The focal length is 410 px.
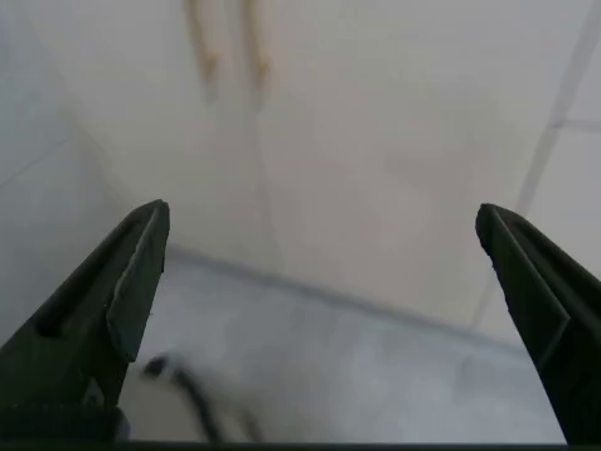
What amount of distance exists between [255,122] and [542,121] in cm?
40.8

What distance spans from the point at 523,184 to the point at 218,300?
26.55 inches

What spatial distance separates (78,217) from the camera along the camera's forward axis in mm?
938

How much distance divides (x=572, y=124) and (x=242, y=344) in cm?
70.4

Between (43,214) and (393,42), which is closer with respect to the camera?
(393,42)

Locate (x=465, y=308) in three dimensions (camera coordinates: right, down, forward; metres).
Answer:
(0.321, 0.161, 0.814)

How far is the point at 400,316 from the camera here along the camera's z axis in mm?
918

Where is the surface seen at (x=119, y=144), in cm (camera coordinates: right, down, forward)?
(-37.2, -16.7, 84.6)

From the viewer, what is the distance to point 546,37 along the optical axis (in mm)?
432

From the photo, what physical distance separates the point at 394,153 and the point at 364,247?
0.771ft

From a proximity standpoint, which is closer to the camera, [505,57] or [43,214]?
[505,57]

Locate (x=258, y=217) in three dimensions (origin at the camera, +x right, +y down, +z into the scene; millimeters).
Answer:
(-85, -17, 848)

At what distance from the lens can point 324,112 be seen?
2.016 ft

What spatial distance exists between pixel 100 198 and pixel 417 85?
0.785m

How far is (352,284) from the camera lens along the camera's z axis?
35.25 inches

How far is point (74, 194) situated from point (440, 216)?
0.770 m

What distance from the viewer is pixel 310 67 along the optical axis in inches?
22.41

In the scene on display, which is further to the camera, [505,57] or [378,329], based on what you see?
[378,329]

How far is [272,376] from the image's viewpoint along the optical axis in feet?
2.745

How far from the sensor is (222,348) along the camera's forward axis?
0.888 metres

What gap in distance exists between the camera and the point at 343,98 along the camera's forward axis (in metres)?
0.585
